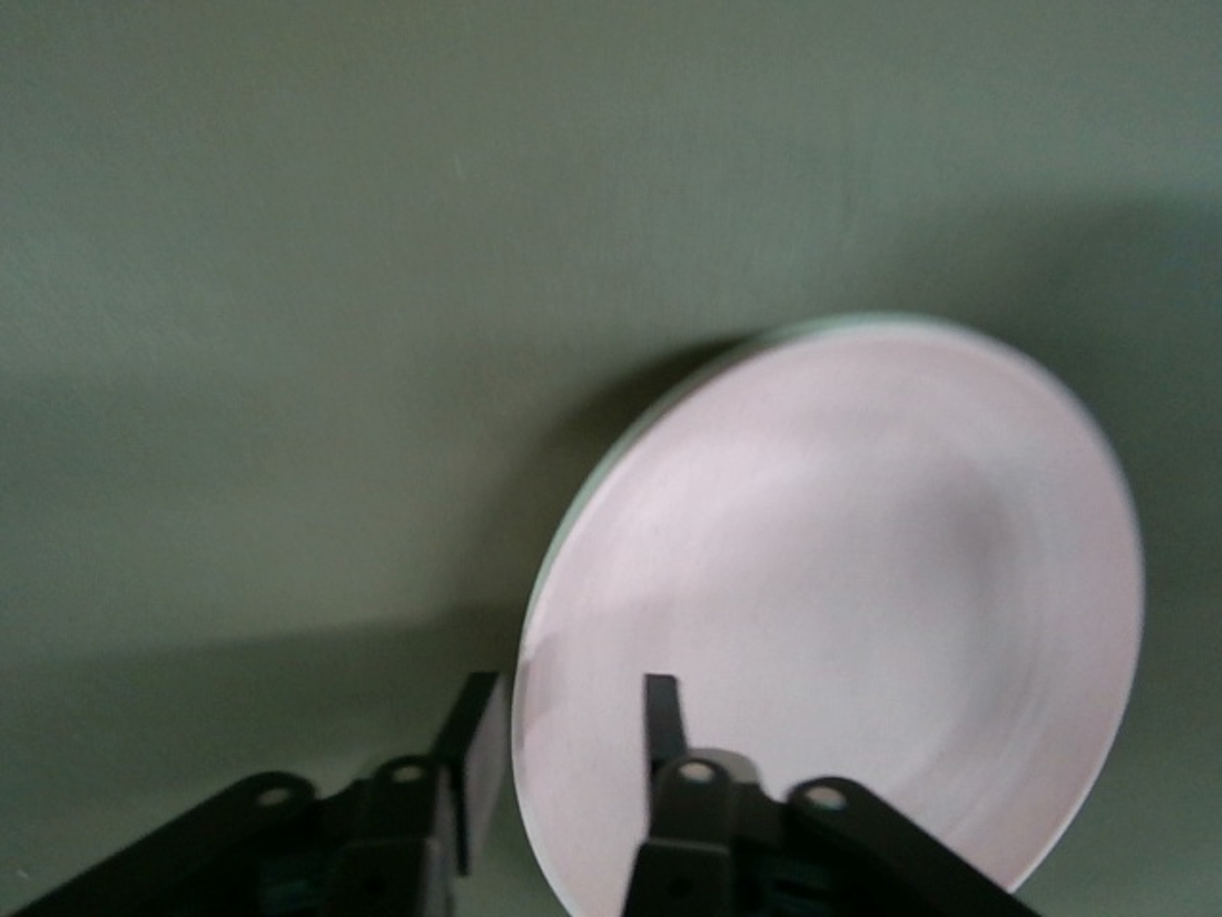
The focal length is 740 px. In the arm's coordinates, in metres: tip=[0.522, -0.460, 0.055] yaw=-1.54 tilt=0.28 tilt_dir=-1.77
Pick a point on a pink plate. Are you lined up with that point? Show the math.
Pink plate: pixel (863, 533)
Going straight down, the gripper lands at: (558, 718)
Error right in the picture ~ 0.084 m
Error up in the picture ~ 0.037 m
Picture right, in the arm's axes = (cos(yaw), sin(yaw)) = (cos(-1.54), sin(-1.54)) = (0.031, -1.000)
Picture up, in the arm's axes = (-sin(yaw), cos(yaw)) = (1.000, 0.031)
Move = error right * picture right + error up * picture up = 0.084 * (0.031, -1.000) + 0.037 * (1.000, 0.031) = (0.040, -0.083) m
Goal = tip + move = (0.522, -0.460) + (0.040, -0.083) = (0.562, -0.543) m
Distance to move = sqrt(0.040**2 + (-0.083)**2) = 0.092 m
Lined up (within 0.02 m)? 0.092 >= 0.02, so no
